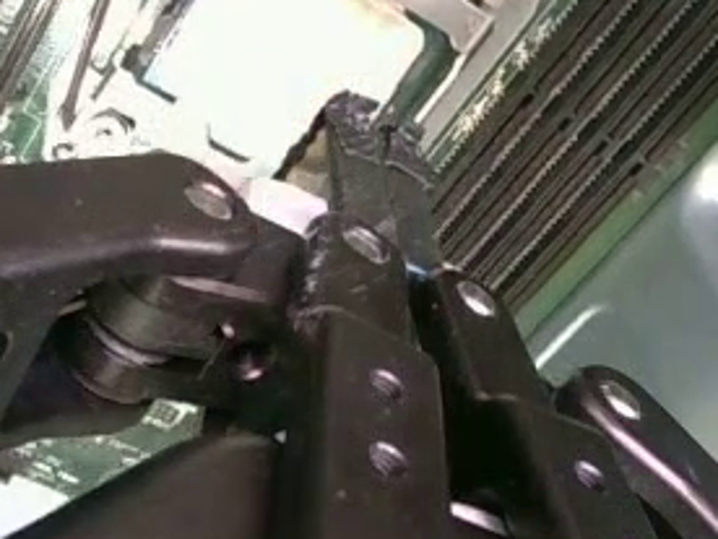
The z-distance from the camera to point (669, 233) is 233 millimetres.
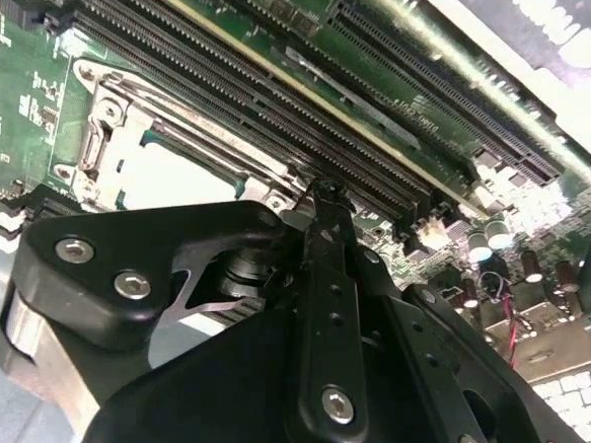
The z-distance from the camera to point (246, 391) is 65 millimetres.
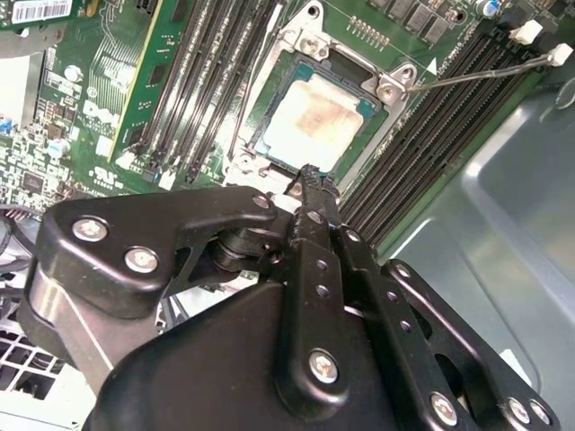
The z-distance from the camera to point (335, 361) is 64 millimetres.
